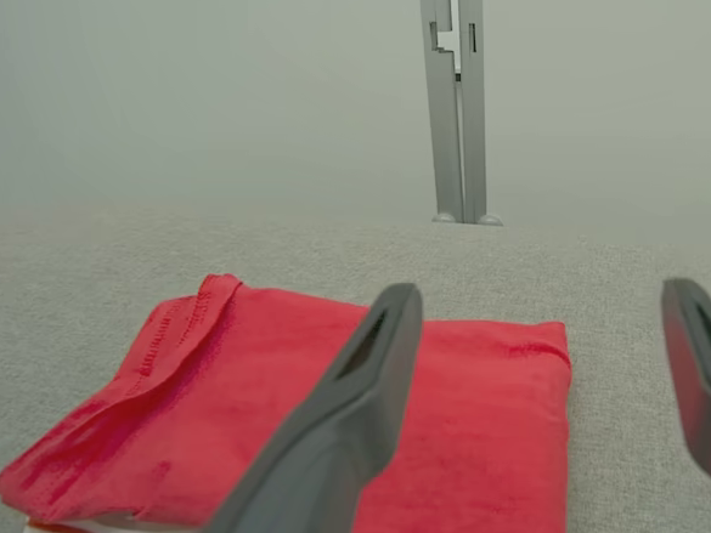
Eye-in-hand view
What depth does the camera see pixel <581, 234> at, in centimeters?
47.0 cm

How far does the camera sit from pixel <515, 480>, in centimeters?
21.8 cm

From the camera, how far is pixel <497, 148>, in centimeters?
80.3 cm

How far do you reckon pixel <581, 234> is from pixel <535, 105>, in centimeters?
34.4 cm

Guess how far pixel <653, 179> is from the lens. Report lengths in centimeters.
73.2 cm

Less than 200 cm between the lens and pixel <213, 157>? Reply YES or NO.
YES

